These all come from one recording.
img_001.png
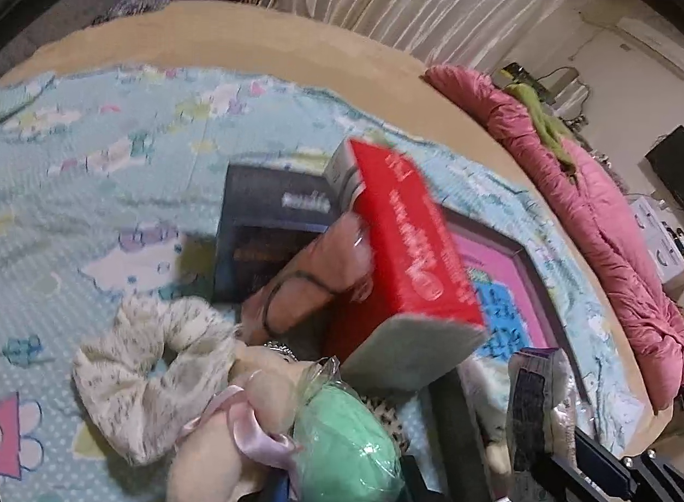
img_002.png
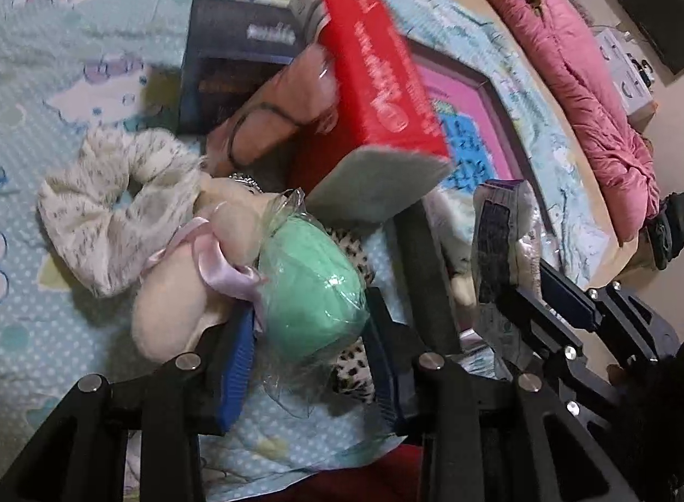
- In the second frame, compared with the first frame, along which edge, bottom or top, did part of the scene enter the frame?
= bottom
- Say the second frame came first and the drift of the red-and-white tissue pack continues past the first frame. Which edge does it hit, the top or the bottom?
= the bottom
